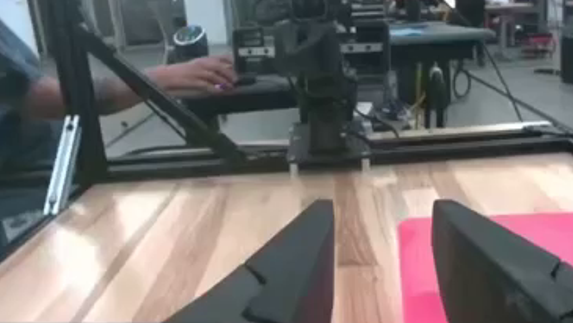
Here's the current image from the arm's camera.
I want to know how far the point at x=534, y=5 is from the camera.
4.81 m.

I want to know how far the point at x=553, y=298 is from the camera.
0.06 m.

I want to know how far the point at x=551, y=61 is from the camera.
5.15 m.

